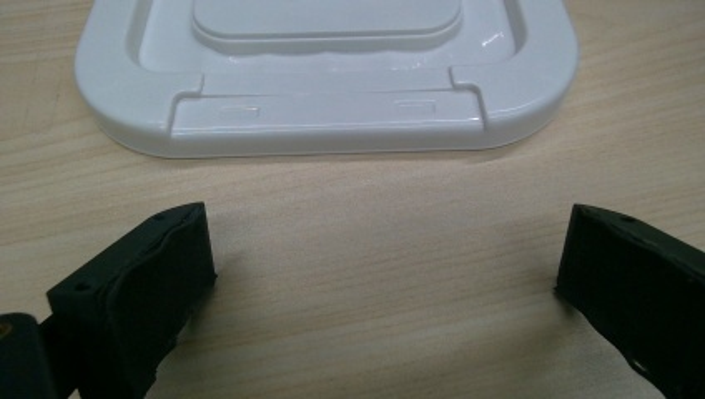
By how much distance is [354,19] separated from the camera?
0.127m

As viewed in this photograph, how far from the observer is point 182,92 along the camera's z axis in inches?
4.40

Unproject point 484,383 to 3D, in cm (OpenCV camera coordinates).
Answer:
(3.2, 4.5, 8.8)

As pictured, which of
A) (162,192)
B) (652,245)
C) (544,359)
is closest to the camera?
(652,245)

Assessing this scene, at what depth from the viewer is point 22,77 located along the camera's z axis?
0.133 m

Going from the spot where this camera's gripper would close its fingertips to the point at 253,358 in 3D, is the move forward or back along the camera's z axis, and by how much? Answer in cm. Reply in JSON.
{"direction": "back", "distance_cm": 2.3}

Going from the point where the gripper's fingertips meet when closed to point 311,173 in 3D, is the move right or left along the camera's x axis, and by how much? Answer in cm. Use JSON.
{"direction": "left", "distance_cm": 2.2}

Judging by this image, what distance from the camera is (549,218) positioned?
0.351 feet

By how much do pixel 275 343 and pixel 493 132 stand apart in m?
0.088

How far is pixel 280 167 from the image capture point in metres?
0.115

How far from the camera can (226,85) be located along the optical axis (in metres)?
0.115

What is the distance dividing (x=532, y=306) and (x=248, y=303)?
0.076m

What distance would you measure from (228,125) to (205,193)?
0.022 metres

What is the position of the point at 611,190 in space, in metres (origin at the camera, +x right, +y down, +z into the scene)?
(0.080, -0.003, 0.111)

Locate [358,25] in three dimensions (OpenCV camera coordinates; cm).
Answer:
(0.2, -6.1, 12.6)

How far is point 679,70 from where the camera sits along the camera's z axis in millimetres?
132

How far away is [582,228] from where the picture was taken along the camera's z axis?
77 millimetres

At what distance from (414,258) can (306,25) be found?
0.088m

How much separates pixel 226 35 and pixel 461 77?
81 mm

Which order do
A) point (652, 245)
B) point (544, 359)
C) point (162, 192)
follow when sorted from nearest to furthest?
point (652, 245), point (544, 359), point (162, 192)

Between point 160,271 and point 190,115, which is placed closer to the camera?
point 160,271

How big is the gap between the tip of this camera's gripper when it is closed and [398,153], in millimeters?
23

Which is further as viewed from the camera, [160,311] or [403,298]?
[403,298]

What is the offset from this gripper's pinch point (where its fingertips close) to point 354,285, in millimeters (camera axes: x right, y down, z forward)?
(-9, 16, -15)

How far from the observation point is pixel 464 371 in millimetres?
89

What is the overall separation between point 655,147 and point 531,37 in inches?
2.15

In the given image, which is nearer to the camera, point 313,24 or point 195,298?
point 195,298
